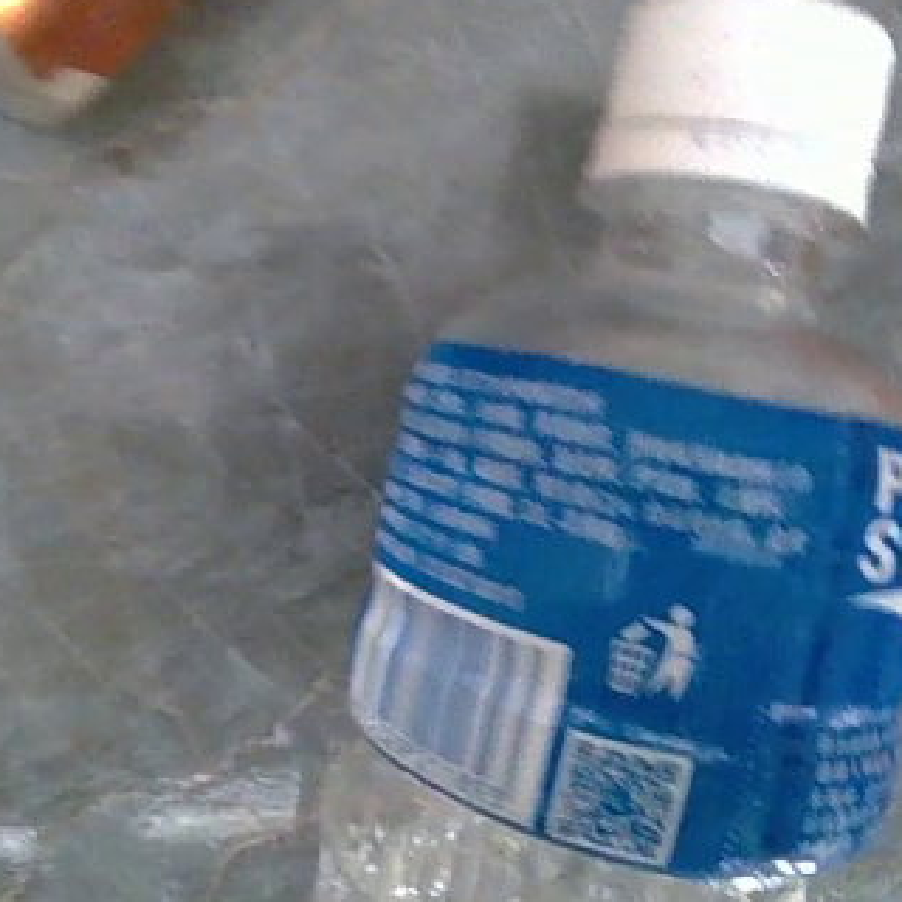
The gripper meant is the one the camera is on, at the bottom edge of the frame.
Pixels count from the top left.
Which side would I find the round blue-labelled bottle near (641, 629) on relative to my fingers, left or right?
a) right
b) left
a
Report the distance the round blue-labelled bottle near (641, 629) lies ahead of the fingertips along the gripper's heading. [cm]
1.8 cm
